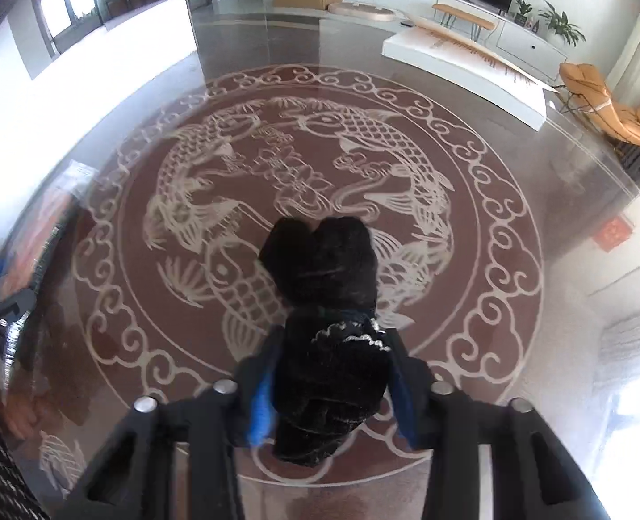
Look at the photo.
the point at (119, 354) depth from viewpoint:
12.2 centimeters
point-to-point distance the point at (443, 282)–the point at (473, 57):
30.9 centimeters
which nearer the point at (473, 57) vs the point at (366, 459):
the point at (366, 459)
